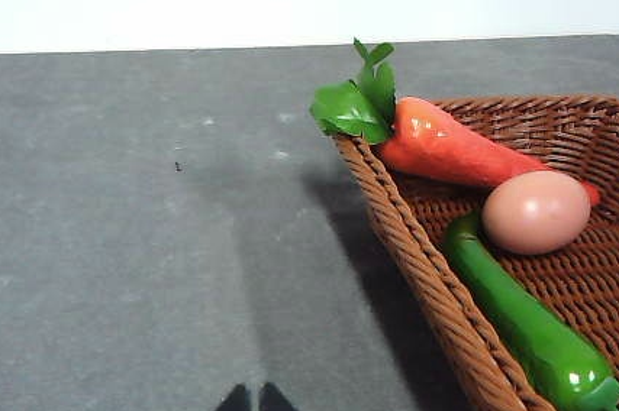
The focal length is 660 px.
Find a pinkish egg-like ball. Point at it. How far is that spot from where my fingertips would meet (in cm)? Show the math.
Where the fingertips would meet: pixel (261, 402), depth ≈ 12.3 cm
Pinkish egg-like ball: pixel (537, 213), depth ≈ 34.0 cm
Forward = object depth - fingertip depth = 34.0 - 12.3 = 21.7 cm
Right of the fingertips ≈ 14.4 cm
Down from the fingertips ≈ -4.6 cm
Total distance = sqrt(forward^2 + right^2 + down^2) = sqrt(21.7^2 + 14.4^2 + (-4.6)^2) = 26.4 cm
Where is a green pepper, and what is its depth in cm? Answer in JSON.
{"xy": [568, 372], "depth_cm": 24.8}
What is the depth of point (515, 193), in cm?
34.9
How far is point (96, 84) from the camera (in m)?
0.642
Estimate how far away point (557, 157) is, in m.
0.437
